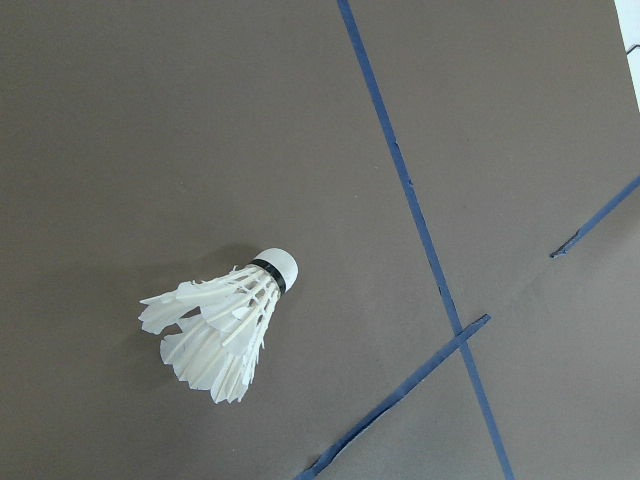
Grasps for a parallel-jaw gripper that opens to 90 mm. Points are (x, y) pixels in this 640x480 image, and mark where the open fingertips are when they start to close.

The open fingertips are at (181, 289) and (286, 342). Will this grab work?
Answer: No

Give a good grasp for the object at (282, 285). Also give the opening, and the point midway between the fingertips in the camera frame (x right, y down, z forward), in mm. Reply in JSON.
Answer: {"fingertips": [[212, 259], [261, 372]], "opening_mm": 67, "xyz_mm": [-43, 36, 246]}

